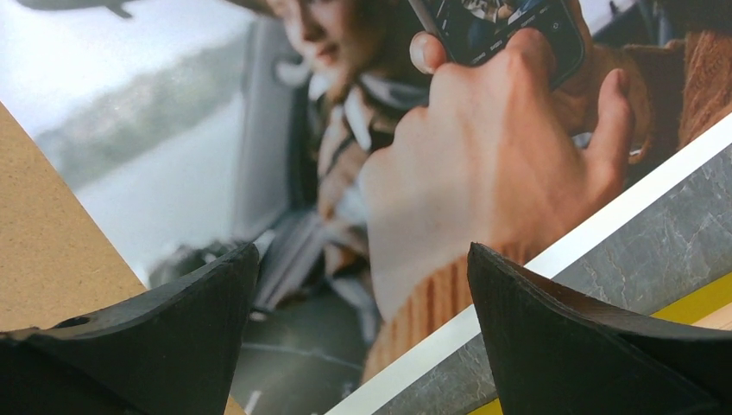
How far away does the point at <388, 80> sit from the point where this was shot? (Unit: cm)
16.2

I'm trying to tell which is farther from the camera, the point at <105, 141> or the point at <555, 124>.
point at <555, 124>

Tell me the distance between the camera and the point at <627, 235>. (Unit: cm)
21.3

